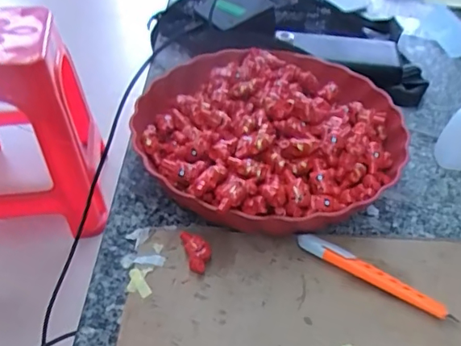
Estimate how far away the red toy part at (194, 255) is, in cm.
40.0
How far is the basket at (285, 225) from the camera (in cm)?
47.9
